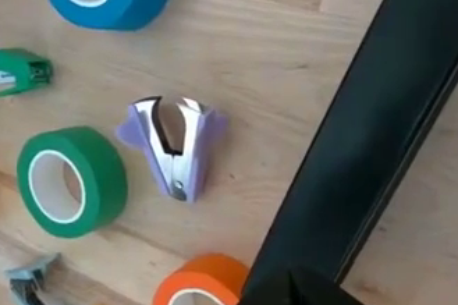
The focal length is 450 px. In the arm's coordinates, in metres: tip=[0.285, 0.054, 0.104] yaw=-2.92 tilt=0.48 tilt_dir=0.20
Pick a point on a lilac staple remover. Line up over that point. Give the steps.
Lilac staple remover: at (170, 138)
Spot straight below the gripper: (351, 204)
Gap right in the image ~ -0.109 m
Gap up in the image ~ 0.005 m
Image right, in the arm's axes = (cos(yaw), sin(yaw)) = (cos(-2.92), sin(-2.92)) = (-0.976, -0.220)
Image up, in the arm's axes = (-sin(yaw), cos(yaw)) = (0.220, -0.976)
Move = gap right * image right + gap up * image up = -0.109 * (-0.976, -0.220) + 0.005 * (0.220, -0.976) = (0.107, 0.019) m
Target = tip + move = (0.285, 0.054) + (0.107, 0.019) = (0.392, 0.073) m
Length of the move = sqrt(0.107**2 + 0.019**2) = 0.109 m
Already lined up (within 0.02 m)? 0.109 >= 0.02, so no
